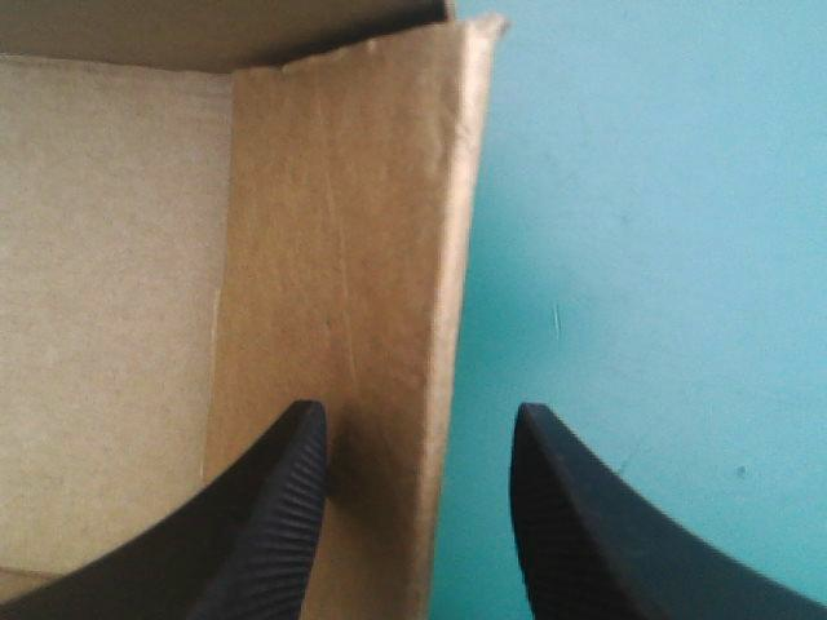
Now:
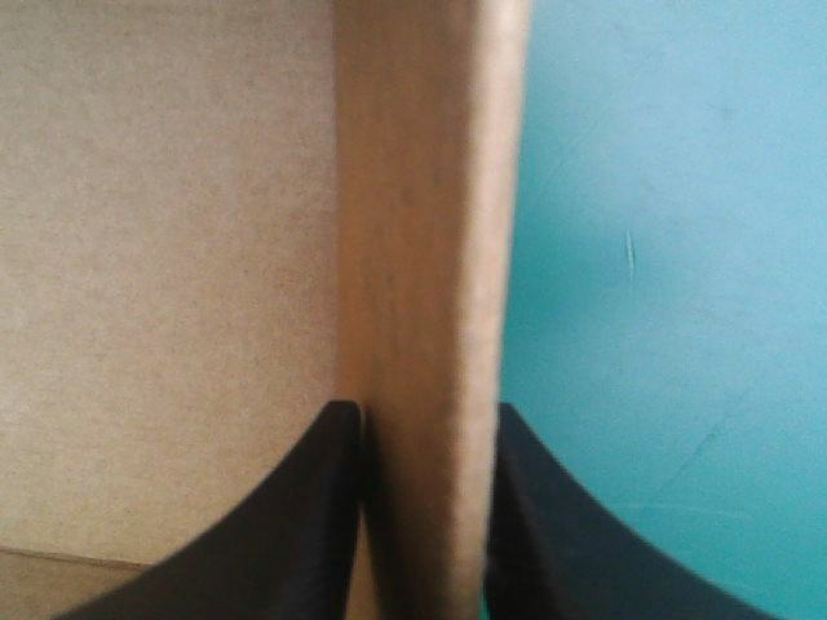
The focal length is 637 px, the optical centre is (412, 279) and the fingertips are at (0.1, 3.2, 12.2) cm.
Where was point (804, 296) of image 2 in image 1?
[687, 359]
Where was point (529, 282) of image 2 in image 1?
[473, 341]
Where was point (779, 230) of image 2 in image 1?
[668, 309]
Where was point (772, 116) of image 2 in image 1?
[661, 226]
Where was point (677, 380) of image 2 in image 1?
[593, 422]
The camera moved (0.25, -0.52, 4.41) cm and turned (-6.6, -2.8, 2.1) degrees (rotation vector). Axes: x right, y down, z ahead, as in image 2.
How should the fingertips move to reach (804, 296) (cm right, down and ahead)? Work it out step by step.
Match in image 1: (687, 359)
Lens distortion: small
Corrected for the turn = (687, 359) rotated by (6.6, 2.8, -2.1) degrees = (724, 275)
Parallax in x = 724 - 804 = -80 px
Pixels from centre = 724 - 412 = 312 px
Depth = (focal length * move right - pixels from centre * move ahead) / parallax = (637 * 0.25 - 312 * 4.41) / (-80) = (159.25 - 1375.92) / (-80) = -1216.67 / (-80) = 15.2 cm
Right of the camera ≈ 9.2 cm
Down from the camera ≈ 0.4 cm
From the fingertips = (right, down, depth) - fingertips = (9.2, 0.4, 15.2) - (0.1, 3.2, 12.2) = (9.1, -2.8, 3.0) cm
Between the fingers? no
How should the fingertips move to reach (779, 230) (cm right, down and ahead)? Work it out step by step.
Match in image 1: (668, 309)
Lens distortion: small
Corrected for the turn = (668, 309) rotated by (6.6, 2.8, -2.1) degrees = (705, 225)
Parallax in x = 705 - 779 = -74 px
Pixels from centre = 705 - 412 = 293 px
Depth = (focal length * move right - pixels from centre * move ahead) / parallax = (637 * 0.25 - 293 * 4.41) / (-74) = (159.25 - 1292.13) / (-74) = -1132.88 / (-74) = 15.3 cm
Right of the camera = (x - centre x) * depth / focal length = (779 - 412) * 15.3 / 637 = 8.8 cm
Down from the camera = (y - centre y) * depth / focal length = (230 - 279) * 15.3 / 637 = -1.2 cm
From the fingertips = (right, down, depth) - fingertips = (8.8, -1.2, 15.3) - (0.1, 3.2, 12.2) = (8.7, -4.4, 3.1) cm
Between the fingers? no
